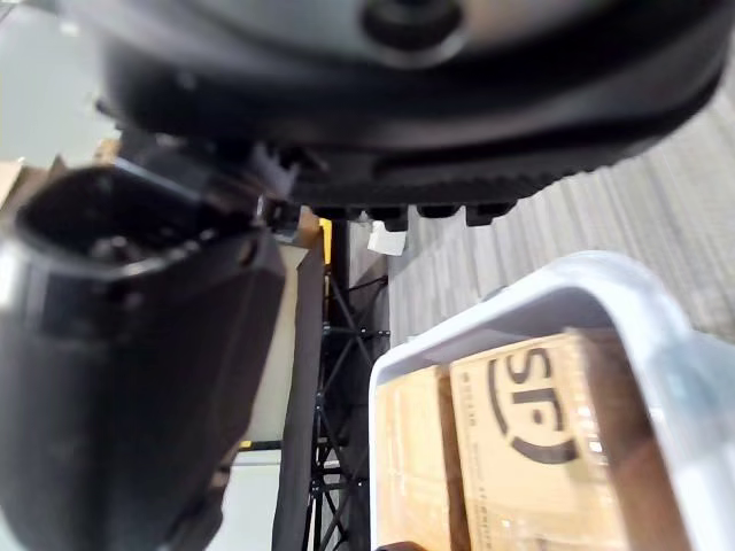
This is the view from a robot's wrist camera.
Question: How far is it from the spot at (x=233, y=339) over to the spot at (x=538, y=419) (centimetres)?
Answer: 23.1 centimeters

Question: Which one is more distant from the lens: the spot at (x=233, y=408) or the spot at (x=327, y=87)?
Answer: The spot at (x=233, y=408)

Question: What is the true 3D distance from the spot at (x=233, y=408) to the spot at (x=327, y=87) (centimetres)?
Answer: 6.0 centimeters

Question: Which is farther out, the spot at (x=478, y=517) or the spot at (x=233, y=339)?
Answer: The spot at (x=478, y=517)

